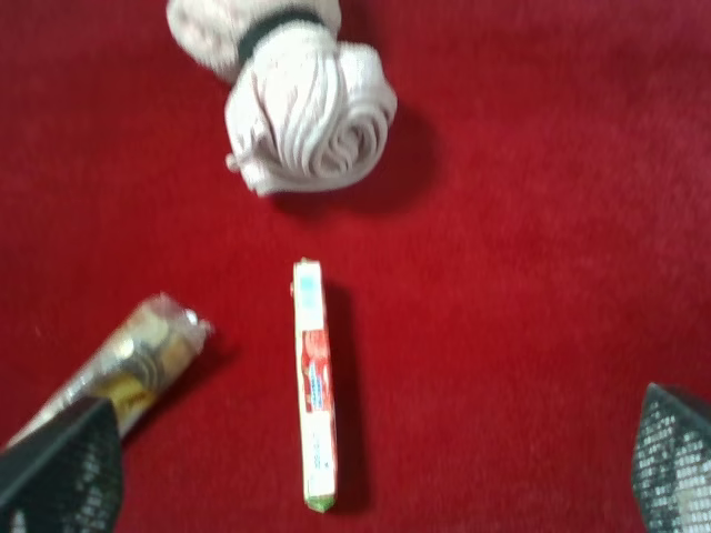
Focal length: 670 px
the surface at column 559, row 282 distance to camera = 39.6cm
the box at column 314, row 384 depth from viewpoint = 34.4cm
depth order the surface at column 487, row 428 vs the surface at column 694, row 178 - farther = The surface at column 694, row 178
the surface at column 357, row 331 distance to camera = 38.7cm
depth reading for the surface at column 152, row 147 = 44.3cm
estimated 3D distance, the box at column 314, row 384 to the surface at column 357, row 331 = 5.4cm
